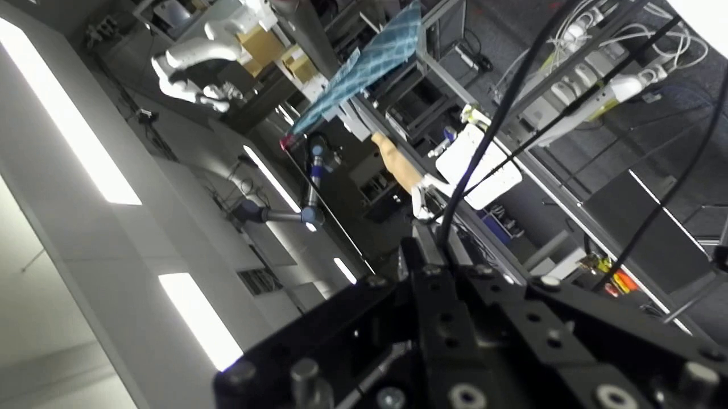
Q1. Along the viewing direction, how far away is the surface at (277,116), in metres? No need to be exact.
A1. 6.35 m.

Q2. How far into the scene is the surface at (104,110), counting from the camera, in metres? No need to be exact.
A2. 3.97 m.

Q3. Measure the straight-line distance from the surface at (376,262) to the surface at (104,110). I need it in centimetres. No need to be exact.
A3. 387 cm.

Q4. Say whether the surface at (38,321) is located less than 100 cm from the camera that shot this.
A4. No.

